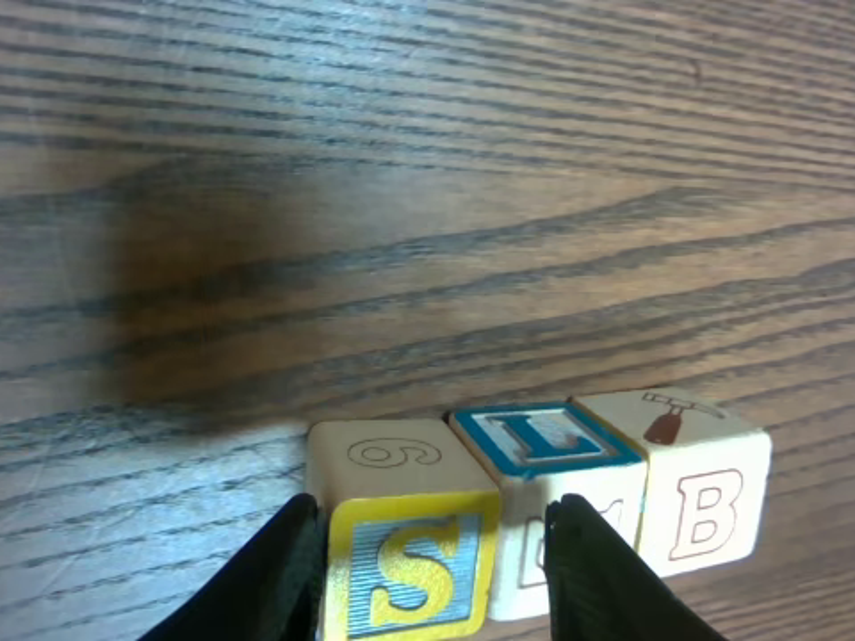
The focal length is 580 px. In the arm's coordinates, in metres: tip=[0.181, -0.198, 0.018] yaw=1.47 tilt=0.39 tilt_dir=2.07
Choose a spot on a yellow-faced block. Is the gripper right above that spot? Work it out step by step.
Yellow-faced block: pixel (398, 481)
Going straight down, the gripper lands at: (421, 522)
Error right in the picture ≈ -0.004 m
Error up in the picture ≈ 0.006 m
Picture right, in the arm's axes = (cos(yaw), sin(yaw)) = (cos(1.47), sin(1.47)) = (0.101, 0.995)
Picture up, in the arm's axes = (-sin(yaw), cos(yaw)) = (-0.995, 0.101)
Move = error right * picture right + error up * picture up = -0.004 * (0.101, 0.995) + 0.006 * (-0.995, 0.101) = (-0.006, -0.003) m
Target = tip + move = (0.181, -0.198) + (-0.006, -0.003) = (0.175, -0.201) m
Distance to move = sqrt((-0.006)^2 + (-0.003)^2) = 0.007 m
Lined up (within 0.02 m)? 0.007 < 0.02, so yes
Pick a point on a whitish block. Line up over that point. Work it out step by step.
Whitish block: pixel (706, 451)
Going straight down, the gripper lands at: (421, 522)
Error right in the picture ≈ 0.058 m
Error up in the picture ≈ 0.005 m
Picture right, in the arm's axes = (cos(yaw), sin(yaw)) = (cos(1.47), sin(1.47)) = (0.101, 0.995)
Picture up, in the arm's axes = (-sin(yaw), cos(yaw)) = (-0.995, 0.101)
Move = error right * picture right + error up * picture up = 0.058 * (0.101, 0.995) + 0.005 * (-0.995, 0.101) = (0.001, 0.058) m
Target = tip + move = (0.181, -0.198) + (0.001, 0.058) = (0.182, -0.140) m
Distance to move = sqrt(0.001^2 + 0.058^2) = 0.058 m
Lined up before the move (within 0.02 m)? 0.058 >= 0.02, so no
